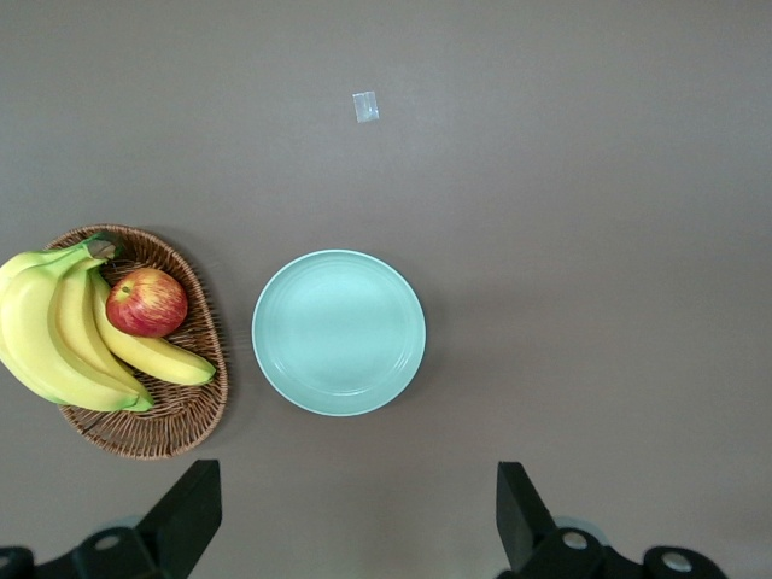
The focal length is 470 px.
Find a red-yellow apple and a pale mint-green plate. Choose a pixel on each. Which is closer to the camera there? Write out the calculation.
Red-yellow apple: at (148, 300), depth ≈ 47.5 cm
Pale mint-green plate: at (339, 326), depth ≈ 55.4 cm
Compare the depths: 47.5 < 55.4
Closer to the camera: red-yellow apple
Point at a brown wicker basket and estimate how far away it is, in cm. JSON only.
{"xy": [186, 413], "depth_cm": 56.7}
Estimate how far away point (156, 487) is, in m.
0.601
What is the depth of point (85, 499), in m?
0.604
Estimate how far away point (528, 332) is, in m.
0.560
